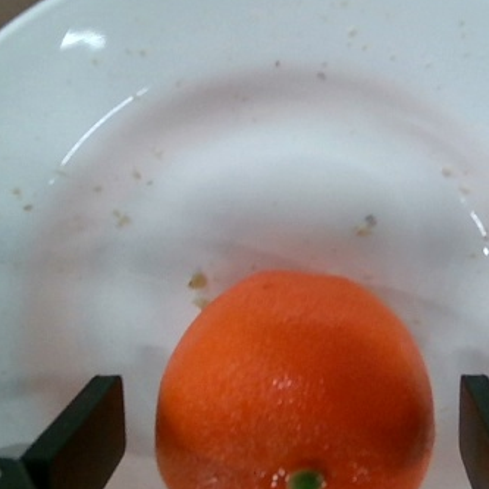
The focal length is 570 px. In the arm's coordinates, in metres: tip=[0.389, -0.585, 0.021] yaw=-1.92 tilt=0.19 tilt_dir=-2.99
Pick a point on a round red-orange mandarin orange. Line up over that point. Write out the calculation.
Round red-orange mandarin orange: at (295, 394)
Going straight down, the gripper lands at: (293, 387)
Offset right in the image ~ 0.000 m
Offset up in the image ~ 0.022 m
Image right, in the arm's axes = (cos(yaw), sin(yaw)) = (cos(-1.92), sin(-1.92)) = (-0.342, -0.940)
Image up, in the arm's axes = (-sin(yaw), cos(yaw)) = (0.940, -0.342)
Move = offset right * image right + offset up * image up = 0.000 * (-0.342, -0.940) + 0.022 * (0.940, -0.342) = (0.021, -0.008) m
New position = tip + move = (0.389, -0.585) + (0.021, -0.008) = (0.410, -0.593) m
Distance to move = sqrt(0.021**2 + (-0.008)**2) = 0.022 m
Lined up to begin with (within 0.02 m)? 0.022 >= 0.02, so no
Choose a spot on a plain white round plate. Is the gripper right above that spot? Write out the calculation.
Plain white round plate: at (31, 181)
Going straight down, the gripper lands at: (293, 387)
Offset right in the image ~ -0.069 m
Offset up in the image ~ 0.061 m
Image right, in the arm's axes = (cos(yaw), sin(yaw)) = (cos(-1.92), sin(-1.92)) = (-0.342, -0.940)
Image up, in the arm's axes = (-sin(yaw), cos(yaw)) = (0.940, -0.342)
Move = offset right * image right + offset up * image up = -0.069 * (-0.342, -0.940) + 0.061 * (0.940, -0.342) = (0.081, 0.044) m
New position = tip + move = (0.389, -0.585) + (0.081, 0.044) = (0.470, -0.541) m
Distance to move = sqrt(0.081**2 + 0.044**2) = 0.092 m
Lined up (within 0.02 m)? 0.092 >= 0.02, so no
